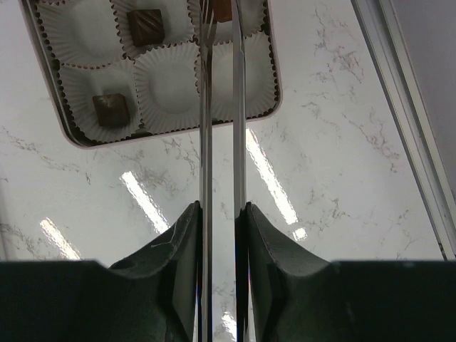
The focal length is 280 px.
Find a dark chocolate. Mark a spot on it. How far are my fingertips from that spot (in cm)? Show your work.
Where the fingertips would meet: at (223, 210), depth ~ 14.9 cm
Dark chocolate: at (146, 21), depth ~ 22.9 cm
Ahead = object depth - fingertip depth = 22.9 - 14.9 = 8.0 cm
Right of the fingertips ~ -6.5 cm
Down from the fingertips ~ -14.5 cm
Straight-line distance = sqrt(ahead**2 + right**2 + down**2) = sqrt(8.0**2 + (-6.5)**2 + (-14.5)**2) = 17.8 cm
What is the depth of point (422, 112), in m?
0.29
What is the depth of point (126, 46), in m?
0.23
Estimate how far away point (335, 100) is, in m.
0.28
